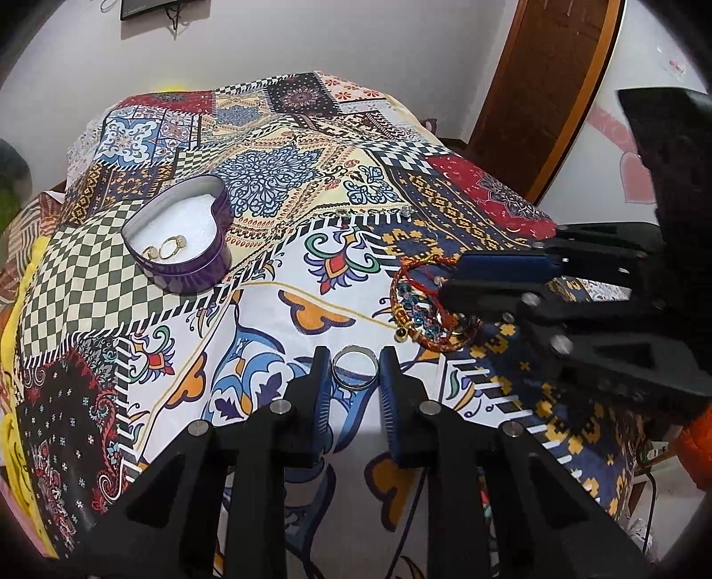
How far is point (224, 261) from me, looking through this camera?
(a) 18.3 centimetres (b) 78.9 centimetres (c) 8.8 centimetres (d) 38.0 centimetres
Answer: a
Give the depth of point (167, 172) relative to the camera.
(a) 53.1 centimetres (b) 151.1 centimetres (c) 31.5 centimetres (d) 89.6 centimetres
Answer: c
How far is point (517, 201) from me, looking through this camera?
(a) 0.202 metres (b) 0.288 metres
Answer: b
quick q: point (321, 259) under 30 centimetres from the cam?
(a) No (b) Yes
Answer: b
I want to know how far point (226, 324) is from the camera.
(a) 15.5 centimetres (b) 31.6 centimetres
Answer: a
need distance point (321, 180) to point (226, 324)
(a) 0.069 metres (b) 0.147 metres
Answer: b
